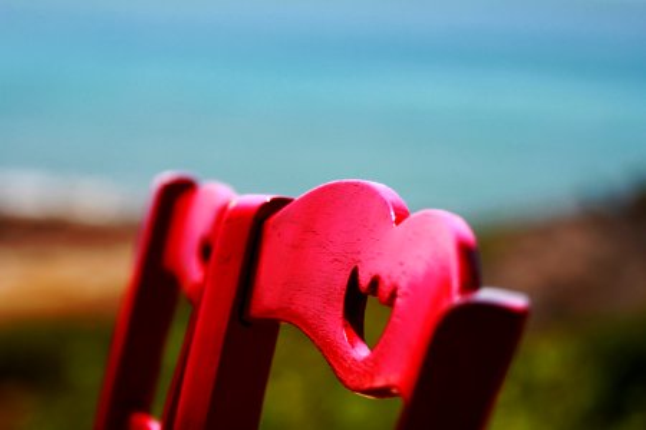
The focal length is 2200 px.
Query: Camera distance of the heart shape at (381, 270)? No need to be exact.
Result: 2.2 metres
